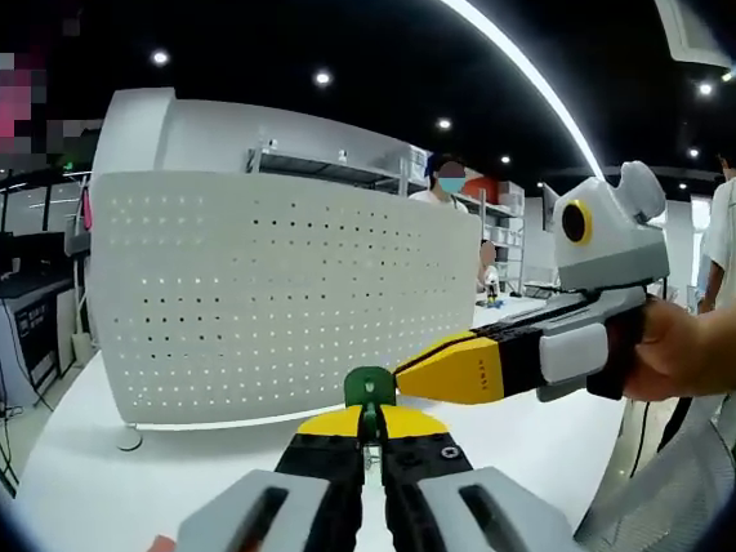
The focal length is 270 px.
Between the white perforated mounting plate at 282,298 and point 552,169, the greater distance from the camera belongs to point 552,169.
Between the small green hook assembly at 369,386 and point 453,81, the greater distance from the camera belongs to point 453,81.
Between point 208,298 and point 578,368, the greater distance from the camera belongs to point 208,298.
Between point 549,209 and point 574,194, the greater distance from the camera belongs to point 549,209.
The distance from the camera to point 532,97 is 229.0cm.
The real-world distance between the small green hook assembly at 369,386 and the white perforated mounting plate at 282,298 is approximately 27.1cm.
